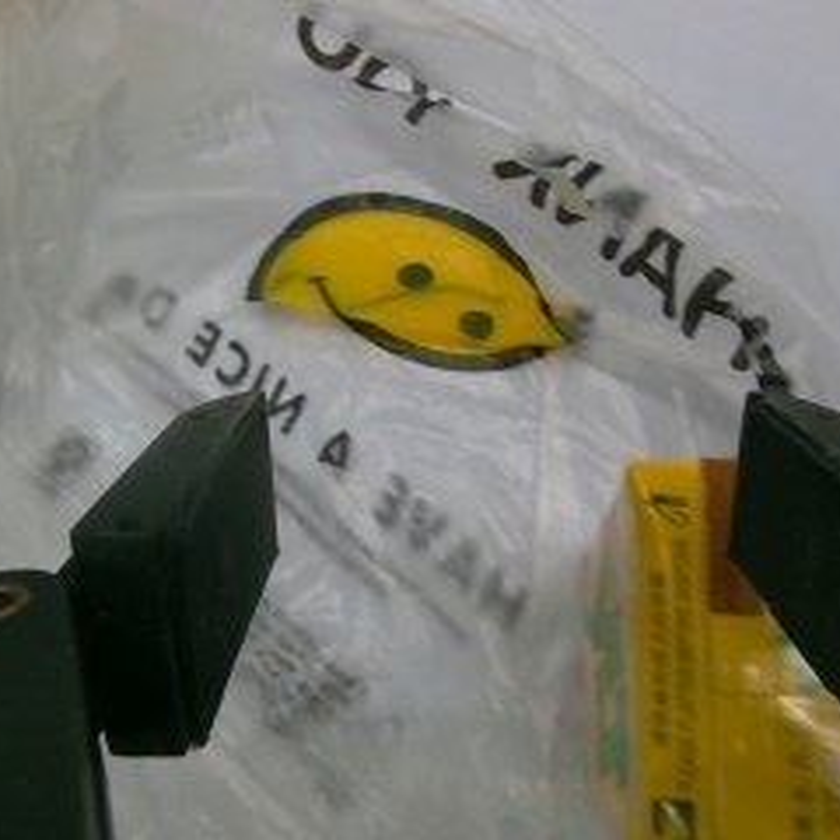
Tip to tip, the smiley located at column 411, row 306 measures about 105 mm.
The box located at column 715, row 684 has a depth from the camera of 110 mm.
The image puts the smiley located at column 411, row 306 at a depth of 250 mm.
